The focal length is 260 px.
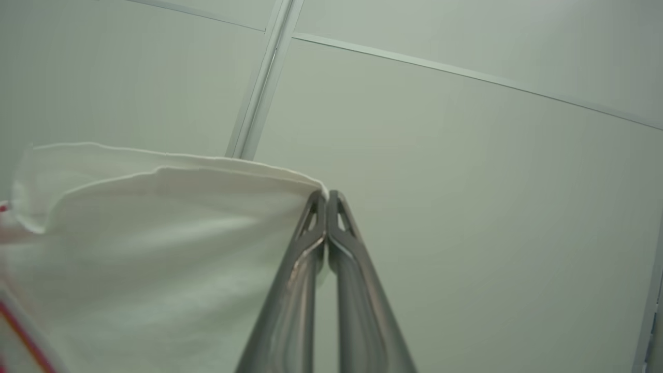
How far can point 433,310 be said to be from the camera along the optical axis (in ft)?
2.041

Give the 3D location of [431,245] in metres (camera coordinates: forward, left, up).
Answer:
(0.642, -0.254, -0.158)

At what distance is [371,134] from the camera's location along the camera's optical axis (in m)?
0.675

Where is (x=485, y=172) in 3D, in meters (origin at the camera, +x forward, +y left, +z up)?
(0.666, -0.406, 0.026)

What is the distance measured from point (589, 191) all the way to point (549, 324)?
1.205 ft

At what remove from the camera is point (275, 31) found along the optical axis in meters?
0.695

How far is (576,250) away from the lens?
644 mm

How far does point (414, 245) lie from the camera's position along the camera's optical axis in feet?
2.105

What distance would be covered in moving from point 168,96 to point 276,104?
28.3 centimetres

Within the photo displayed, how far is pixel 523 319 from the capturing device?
2.037 ft

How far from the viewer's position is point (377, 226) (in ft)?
2.120

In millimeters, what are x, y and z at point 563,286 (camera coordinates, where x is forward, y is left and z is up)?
(632, -601, -269)

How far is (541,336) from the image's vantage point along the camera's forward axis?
0.616 meters

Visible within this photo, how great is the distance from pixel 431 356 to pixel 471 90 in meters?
0.697

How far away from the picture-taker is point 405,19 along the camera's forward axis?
71.2 centimetres

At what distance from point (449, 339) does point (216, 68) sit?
916 mm

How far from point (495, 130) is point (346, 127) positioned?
403 mm

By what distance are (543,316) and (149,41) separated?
1264 mm
